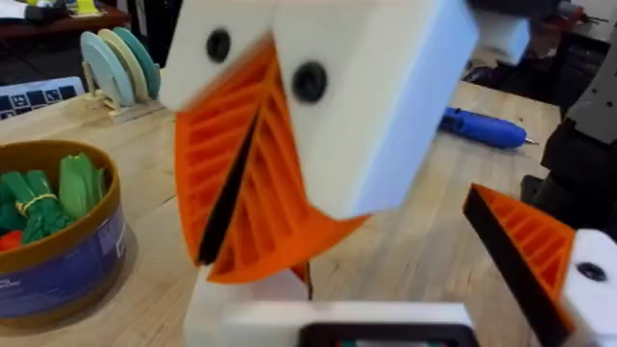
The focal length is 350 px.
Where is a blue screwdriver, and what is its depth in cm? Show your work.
Pixel: (497, 133)
Opposite edges: (486, 144), (493, 117)
Apparent span = √((493 - 486)² + (144 - 117)²) = 28 px
Physical span ≈ 4.5 cm
Distance from the camera = focal length · physical span / apparent span = 350 · 4.5 / 28 = 56.2 cm
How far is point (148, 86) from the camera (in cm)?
55.4
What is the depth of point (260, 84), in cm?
12.1
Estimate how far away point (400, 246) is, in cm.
39.5
